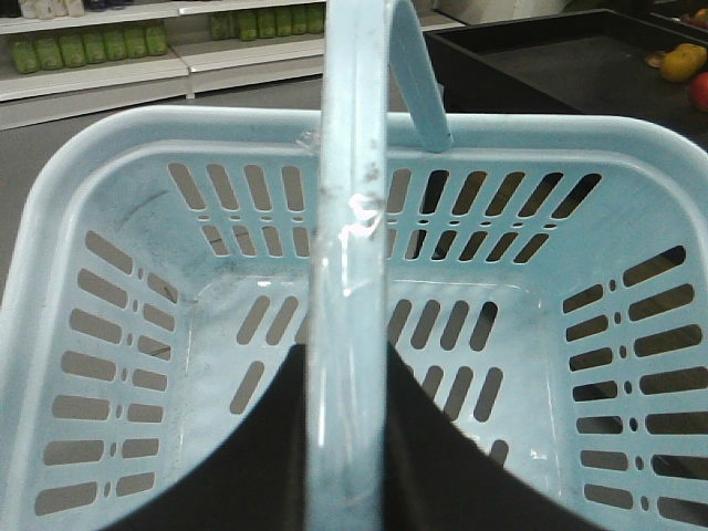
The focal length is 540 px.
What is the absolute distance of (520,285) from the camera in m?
0.335

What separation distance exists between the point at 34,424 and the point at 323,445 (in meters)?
0.158

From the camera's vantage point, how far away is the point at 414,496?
0.224ft

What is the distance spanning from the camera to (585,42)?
1672mm

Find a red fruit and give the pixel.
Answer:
[699,89]

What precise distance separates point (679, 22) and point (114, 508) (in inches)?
77.55

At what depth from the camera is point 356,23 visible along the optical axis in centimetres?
11.9

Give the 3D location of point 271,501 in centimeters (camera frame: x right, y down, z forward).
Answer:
(-0.8, 3.2, 6.7)

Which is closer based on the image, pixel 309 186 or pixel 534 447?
pixel 309 186

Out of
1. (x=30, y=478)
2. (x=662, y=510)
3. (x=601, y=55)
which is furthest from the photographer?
(x=601, y=55)

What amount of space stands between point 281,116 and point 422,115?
0.190 feet

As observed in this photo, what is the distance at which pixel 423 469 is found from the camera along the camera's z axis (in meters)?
0.073

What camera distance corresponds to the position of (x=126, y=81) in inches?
102.44

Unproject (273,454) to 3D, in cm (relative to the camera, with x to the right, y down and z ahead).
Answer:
(-1.0, 3.0, 7.8)

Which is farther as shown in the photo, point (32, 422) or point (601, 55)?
point (601, 55)

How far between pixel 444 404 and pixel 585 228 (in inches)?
4.95

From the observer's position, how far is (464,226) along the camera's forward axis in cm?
28.9

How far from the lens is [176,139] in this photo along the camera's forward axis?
0.743ft

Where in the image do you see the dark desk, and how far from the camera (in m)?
[531, 65], 1.474 m
